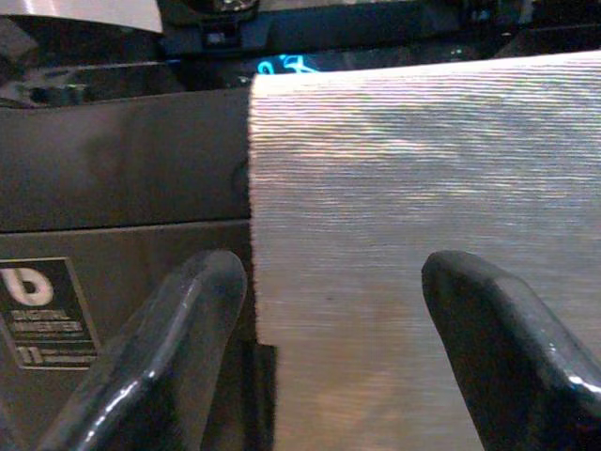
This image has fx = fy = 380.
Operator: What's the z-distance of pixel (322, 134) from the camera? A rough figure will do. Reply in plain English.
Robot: Depth: 14 centimeters.
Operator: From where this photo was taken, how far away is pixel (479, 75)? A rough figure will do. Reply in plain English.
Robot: 14 centimeters.
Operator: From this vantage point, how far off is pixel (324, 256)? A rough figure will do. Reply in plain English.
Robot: 15 centimeters from the camera.
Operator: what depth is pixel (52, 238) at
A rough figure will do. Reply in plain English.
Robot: Roughly 16 centimeters from the viewpoint.
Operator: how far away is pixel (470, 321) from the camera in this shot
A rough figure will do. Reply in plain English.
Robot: 8 centimeters or so.
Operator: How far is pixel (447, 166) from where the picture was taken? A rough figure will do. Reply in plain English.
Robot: That's 14 centimeters.
